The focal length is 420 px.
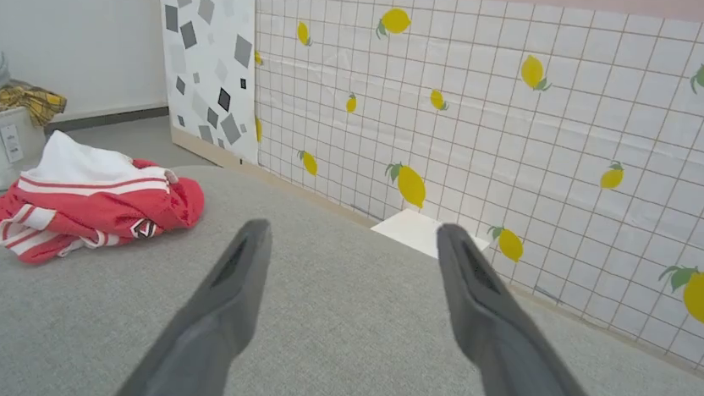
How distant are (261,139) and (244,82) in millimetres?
180

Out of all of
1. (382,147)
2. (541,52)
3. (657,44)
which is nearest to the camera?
(657,44)

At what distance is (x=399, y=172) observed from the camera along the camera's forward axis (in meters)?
1.012

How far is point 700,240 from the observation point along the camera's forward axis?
0.677m

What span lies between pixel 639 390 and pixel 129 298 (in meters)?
0.384

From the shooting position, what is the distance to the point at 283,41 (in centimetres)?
112.5

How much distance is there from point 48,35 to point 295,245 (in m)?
1.708

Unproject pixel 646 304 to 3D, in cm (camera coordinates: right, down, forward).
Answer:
(52.8, 19.1, 75.5)

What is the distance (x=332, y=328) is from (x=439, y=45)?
2.333ft

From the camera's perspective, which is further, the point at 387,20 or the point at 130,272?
the point at 387,20

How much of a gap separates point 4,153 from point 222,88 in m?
0.673

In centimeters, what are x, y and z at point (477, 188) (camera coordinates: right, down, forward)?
(26.8, -2.1, 89.7)

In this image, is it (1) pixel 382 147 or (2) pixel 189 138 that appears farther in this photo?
(2) pixel 189 138

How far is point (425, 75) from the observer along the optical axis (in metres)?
0.898

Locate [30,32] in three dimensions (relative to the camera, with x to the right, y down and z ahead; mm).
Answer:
(-1200, -618, 1482)

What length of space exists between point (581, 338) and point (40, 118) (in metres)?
1.532

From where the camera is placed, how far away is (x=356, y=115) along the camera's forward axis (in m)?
1.046

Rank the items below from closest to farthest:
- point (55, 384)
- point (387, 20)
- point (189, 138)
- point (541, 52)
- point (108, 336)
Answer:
point (55, 384) < point (108, 336) < point (541, 52) < point (387, 20) < point (189, 138)

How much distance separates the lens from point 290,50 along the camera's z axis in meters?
1.119

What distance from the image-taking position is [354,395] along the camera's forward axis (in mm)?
261

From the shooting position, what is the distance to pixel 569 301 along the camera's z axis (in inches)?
33.16

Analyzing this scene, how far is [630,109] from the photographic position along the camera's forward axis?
0.688 meters
